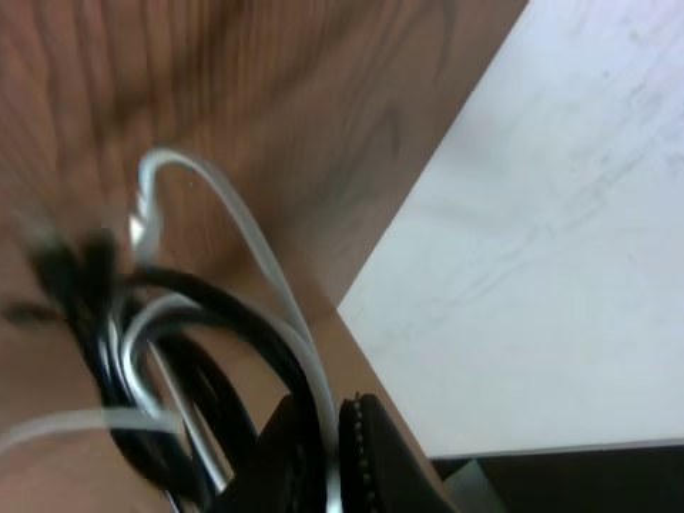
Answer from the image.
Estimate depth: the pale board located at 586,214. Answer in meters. 0.392 meters or so.
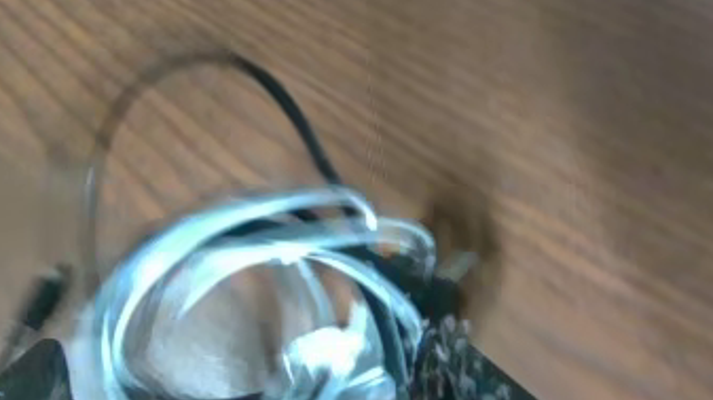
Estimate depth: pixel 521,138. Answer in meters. 0.268 meters or so.
